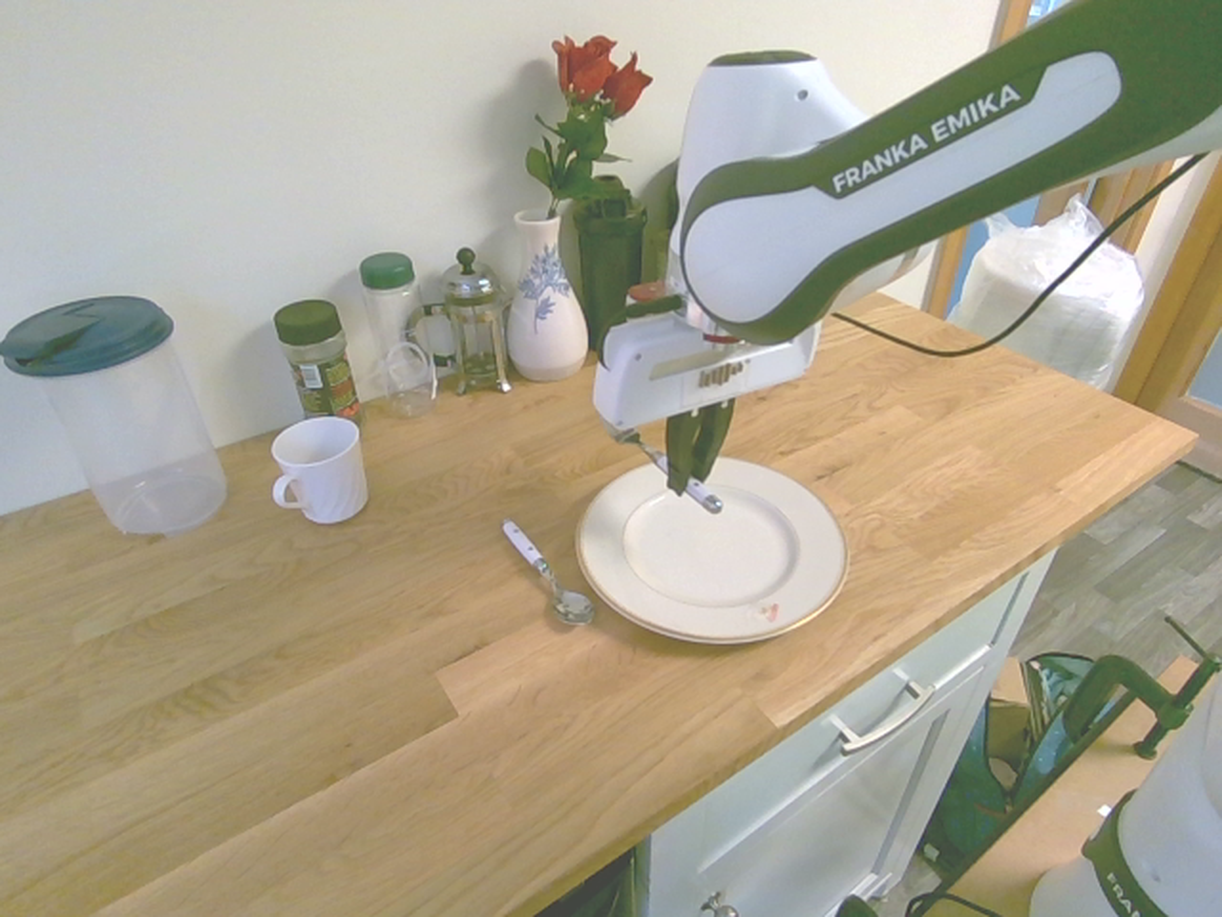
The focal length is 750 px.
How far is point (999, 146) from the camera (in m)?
0.304
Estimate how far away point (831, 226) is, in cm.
35.6
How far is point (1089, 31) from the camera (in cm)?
27.6
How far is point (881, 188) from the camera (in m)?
0.337
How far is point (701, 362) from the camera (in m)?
0.576
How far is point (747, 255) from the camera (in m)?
0.381
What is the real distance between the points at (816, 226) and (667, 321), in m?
0.199
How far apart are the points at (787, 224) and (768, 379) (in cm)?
26.5
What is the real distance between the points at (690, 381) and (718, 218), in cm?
20.0
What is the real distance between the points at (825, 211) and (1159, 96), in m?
0.129
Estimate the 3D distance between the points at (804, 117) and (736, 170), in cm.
9.7
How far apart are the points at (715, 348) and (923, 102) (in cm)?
27.1
